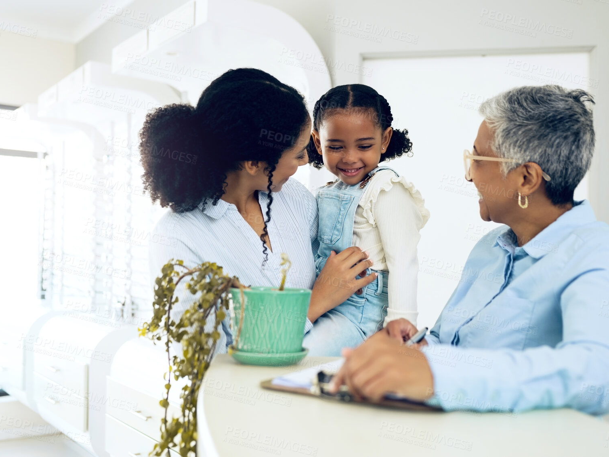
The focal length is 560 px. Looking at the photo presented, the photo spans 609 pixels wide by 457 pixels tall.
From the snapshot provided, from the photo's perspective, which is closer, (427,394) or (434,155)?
(427,394)

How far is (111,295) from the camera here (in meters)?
3.49

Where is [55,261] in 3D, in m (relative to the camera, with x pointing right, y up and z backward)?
(-1.96, -0.26, -4.36)

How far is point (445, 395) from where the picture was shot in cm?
68

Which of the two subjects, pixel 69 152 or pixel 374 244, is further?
pixel 69 152

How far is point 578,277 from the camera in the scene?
87 cm

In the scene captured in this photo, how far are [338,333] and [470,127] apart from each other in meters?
1.23

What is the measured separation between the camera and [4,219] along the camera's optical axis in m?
4.54

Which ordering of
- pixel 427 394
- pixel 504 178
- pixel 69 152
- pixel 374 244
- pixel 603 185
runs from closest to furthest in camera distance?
pixel 427 394
pixel 504 178
pixel 374 244
pixel 603 185
pixel 69 152

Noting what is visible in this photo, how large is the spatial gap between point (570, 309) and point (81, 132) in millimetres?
3620

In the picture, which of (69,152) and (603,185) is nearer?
(603,185)

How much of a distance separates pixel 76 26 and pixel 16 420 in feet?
10.5

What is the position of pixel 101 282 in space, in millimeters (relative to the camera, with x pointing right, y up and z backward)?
(-1353, -357, -3703)

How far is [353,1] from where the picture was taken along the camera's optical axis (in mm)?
2376

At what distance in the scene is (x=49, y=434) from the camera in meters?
4.18

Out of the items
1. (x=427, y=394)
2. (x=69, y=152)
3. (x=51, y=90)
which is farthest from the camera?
(x=69, y=152)

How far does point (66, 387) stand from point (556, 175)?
9.43 feet

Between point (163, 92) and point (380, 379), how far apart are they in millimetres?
2605

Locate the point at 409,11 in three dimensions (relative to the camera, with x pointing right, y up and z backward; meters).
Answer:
(0.42, 0.87, -2.27)

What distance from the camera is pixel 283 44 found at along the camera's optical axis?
2.14 meters

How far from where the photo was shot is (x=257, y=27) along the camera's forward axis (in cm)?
202

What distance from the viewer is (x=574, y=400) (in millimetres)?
720

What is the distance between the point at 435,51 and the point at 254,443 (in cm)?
198
